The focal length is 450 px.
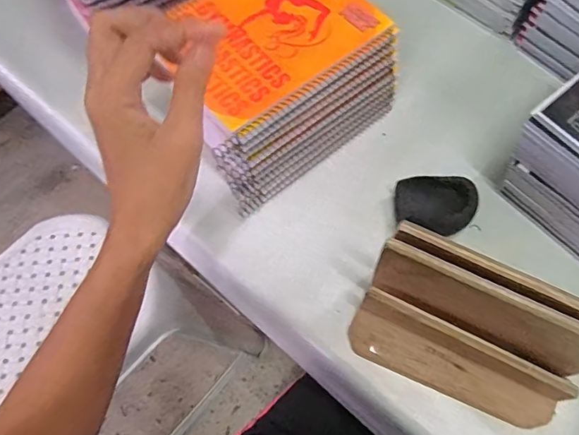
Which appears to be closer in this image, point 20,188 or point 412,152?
point 412,152

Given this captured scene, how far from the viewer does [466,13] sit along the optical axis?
1.924 ft

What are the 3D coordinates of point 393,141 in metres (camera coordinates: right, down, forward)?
(0.121, -0.087, 0.513)

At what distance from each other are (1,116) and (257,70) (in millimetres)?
1302

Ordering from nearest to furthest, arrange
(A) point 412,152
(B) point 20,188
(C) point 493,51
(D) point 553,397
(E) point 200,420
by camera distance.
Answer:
(D) point 553,397
(A) point 412,152
(C) point 493,51
(E) point 200,420
(B) point 20,188

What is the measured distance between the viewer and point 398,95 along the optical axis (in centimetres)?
53.2

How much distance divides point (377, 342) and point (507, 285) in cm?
13.8

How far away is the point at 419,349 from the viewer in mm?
410

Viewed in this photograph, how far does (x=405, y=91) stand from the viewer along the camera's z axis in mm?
535

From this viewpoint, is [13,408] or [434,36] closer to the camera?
[13,408]

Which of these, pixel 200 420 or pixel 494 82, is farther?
pixel 200 420

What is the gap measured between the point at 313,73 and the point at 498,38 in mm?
299

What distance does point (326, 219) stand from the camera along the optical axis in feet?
1.572

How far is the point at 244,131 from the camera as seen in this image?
41.1 cm

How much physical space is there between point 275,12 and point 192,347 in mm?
957

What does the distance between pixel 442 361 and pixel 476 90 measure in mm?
329

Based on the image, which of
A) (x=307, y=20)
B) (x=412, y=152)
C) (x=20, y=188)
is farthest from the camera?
(x=20, y=188)

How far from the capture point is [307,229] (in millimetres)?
475

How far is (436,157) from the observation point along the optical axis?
1.635 feet

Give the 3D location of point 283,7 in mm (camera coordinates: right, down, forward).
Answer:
(-3, -206, 460)

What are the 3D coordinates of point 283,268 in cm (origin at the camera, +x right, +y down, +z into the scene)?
(-0.4, 5.3, 46.4)

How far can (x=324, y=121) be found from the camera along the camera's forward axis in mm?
463

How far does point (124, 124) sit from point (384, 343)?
287 millimetres
